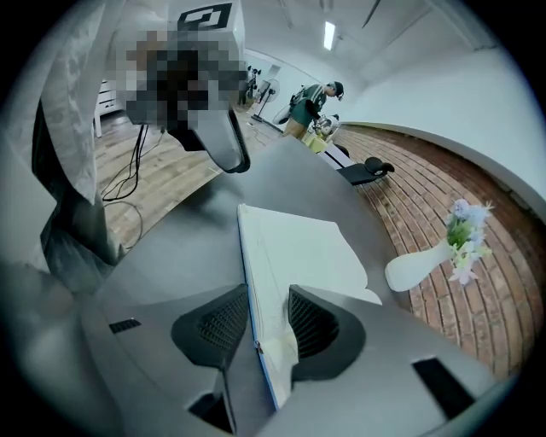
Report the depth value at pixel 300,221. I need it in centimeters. 21.5 cm
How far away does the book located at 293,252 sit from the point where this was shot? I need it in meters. 0.162 m
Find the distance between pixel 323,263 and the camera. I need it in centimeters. 17.2 cm
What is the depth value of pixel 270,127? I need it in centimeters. 372.8 cm
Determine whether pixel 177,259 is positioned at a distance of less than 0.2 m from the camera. Yes
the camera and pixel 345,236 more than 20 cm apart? Yes
